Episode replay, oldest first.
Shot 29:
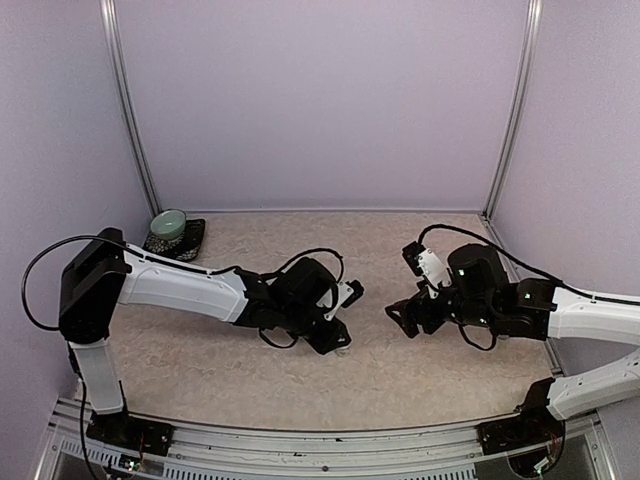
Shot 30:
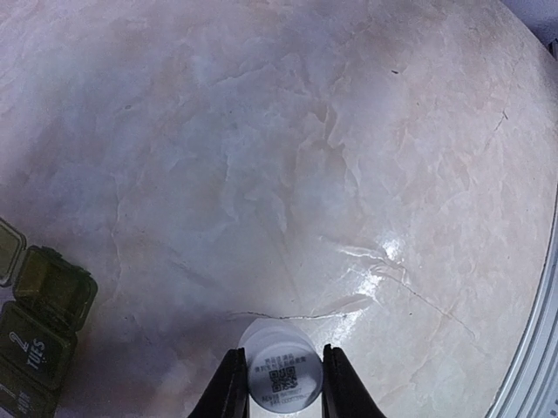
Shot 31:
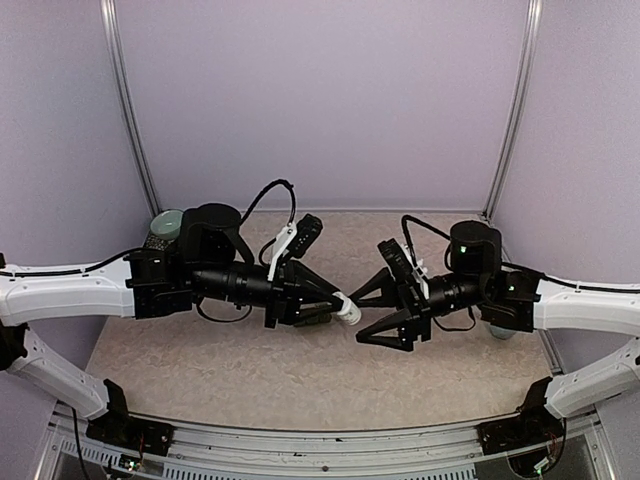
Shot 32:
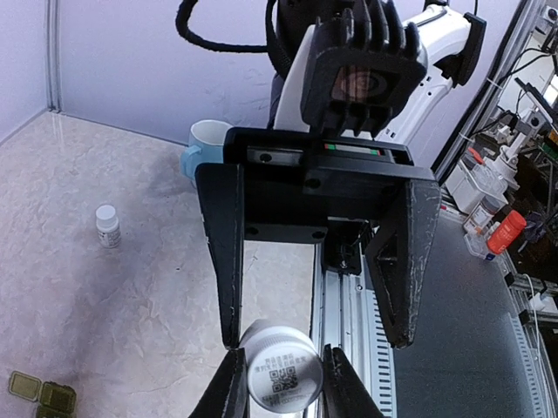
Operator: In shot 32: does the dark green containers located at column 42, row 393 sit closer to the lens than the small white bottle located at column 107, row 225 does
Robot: yes
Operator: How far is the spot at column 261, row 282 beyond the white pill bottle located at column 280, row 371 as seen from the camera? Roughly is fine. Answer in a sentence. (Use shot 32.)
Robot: The spot at column 261, row 282 sits 0.36m further back.
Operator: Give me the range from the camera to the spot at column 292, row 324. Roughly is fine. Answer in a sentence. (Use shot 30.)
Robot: The spot at column 292, row 324 sits about 0.14m away.
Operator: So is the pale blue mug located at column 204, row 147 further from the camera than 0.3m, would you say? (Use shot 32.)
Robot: yes
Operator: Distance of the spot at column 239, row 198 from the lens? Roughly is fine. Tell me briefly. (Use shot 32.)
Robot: Around 0.13m.
